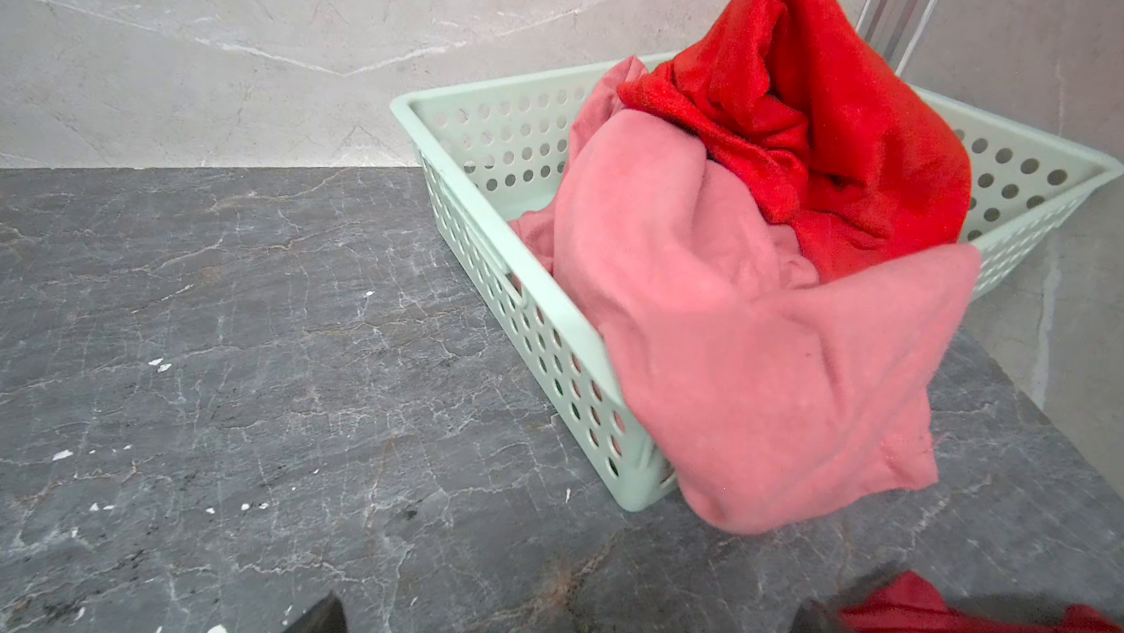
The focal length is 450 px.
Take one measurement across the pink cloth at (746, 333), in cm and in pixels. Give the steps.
Actual span ≈ 21.8 cm
Edges: (528, 215), (929, 433)
Span in pixels = √((929 − 528)² + (433 − 215)²) = 456 px
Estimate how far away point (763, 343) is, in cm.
12.8
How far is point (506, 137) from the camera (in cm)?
31.2
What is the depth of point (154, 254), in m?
0.296
